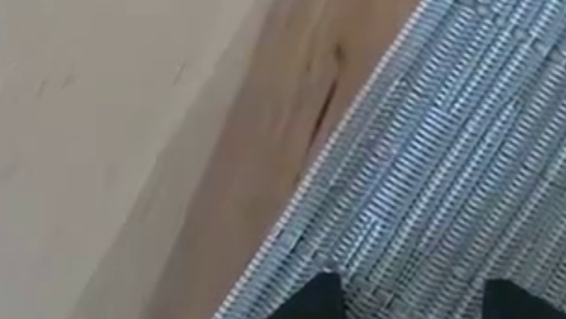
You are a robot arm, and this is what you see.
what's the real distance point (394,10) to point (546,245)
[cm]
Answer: 5.3 centimetres
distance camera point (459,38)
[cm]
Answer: 11.3 centimetres
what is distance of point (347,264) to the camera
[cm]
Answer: 11.1 centimetres
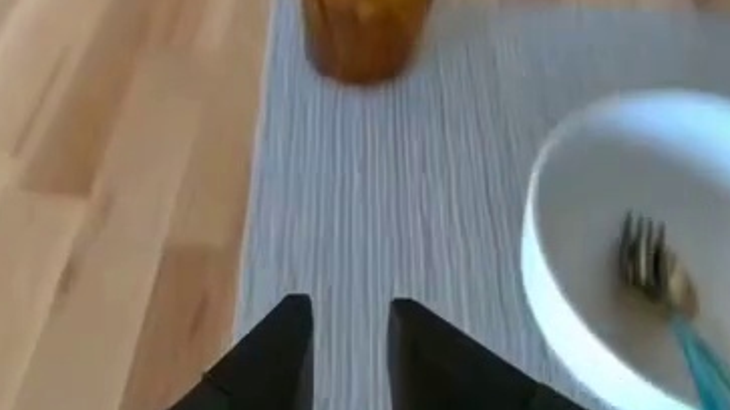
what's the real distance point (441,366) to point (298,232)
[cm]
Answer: 26.3 centimetres
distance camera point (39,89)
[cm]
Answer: 37.6 centimetres
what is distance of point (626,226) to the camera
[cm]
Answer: 32.5 centimetres
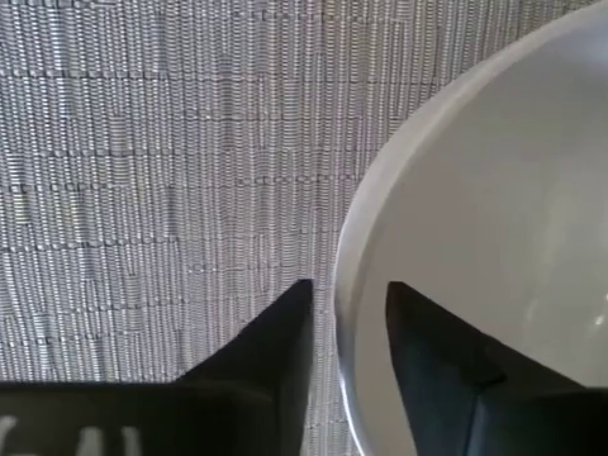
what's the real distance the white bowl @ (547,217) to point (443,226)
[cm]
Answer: 4.6 centimetres
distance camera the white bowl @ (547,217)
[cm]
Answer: 15.7 centimetres
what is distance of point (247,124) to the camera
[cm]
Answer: 15.2 centimetres
